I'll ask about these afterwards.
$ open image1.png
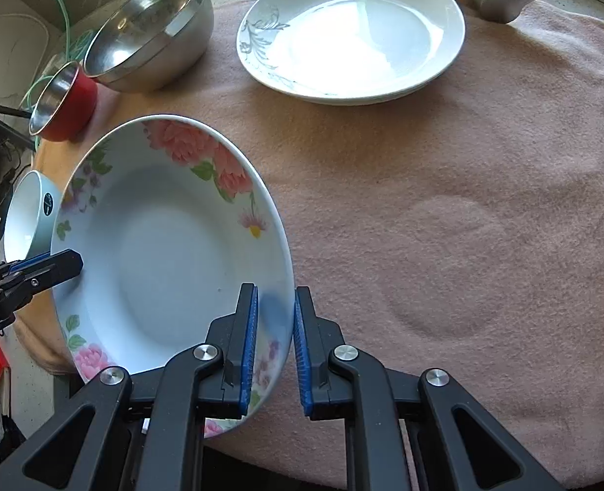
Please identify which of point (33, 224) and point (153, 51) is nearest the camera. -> Point (153, 51)
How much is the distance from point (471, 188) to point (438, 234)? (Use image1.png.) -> 37 mm
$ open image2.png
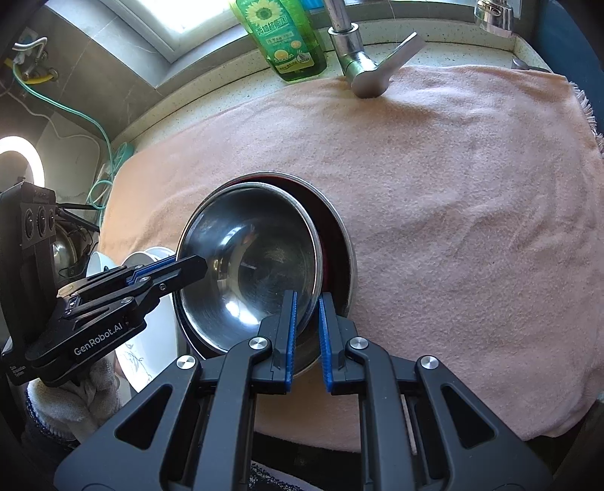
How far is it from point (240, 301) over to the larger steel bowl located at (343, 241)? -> 98 mm
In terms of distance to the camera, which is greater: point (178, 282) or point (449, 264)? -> Point (449, 264)
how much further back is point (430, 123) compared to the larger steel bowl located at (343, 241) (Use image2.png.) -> 55 mm
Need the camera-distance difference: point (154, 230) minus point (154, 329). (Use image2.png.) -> 64 mm
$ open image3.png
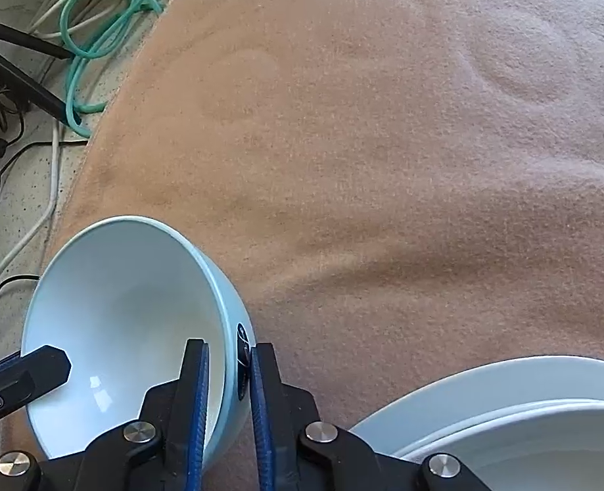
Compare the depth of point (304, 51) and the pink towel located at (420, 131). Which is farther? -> Point (304, 51)
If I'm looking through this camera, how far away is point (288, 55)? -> 214 mm
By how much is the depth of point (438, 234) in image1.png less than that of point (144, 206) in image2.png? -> 163 mm
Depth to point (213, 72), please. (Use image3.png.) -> 229 mm
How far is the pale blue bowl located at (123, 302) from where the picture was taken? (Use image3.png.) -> 166 mm
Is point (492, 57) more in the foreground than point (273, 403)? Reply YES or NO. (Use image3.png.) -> NO
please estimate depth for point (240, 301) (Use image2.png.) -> 176 mm
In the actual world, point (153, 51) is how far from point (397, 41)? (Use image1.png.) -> 193 mm
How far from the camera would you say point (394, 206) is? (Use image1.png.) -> 178 mm
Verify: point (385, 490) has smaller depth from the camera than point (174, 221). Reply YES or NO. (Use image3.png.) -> YES
